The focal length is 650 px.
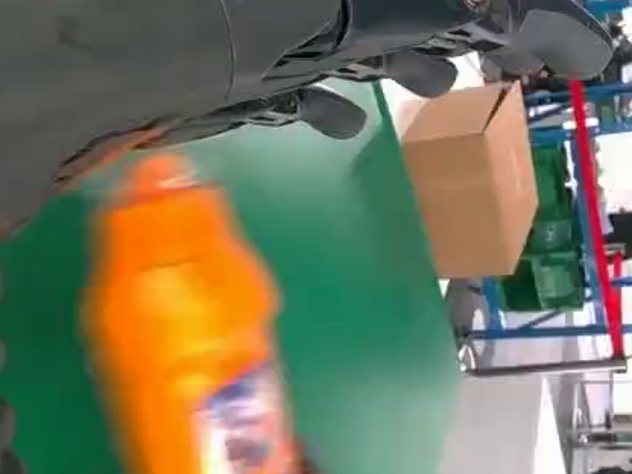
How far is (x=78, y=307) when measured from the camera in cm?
38.7

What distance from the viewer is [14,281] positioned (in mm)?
357

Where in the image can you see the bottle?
(190,392)

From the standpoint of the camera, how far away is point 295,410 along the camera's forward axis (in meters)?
0.57

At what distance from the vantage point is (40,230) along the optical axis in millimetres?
372

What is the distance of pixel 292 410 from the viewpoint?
22.27 inches

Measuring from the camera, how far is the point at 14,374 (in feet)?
1.16
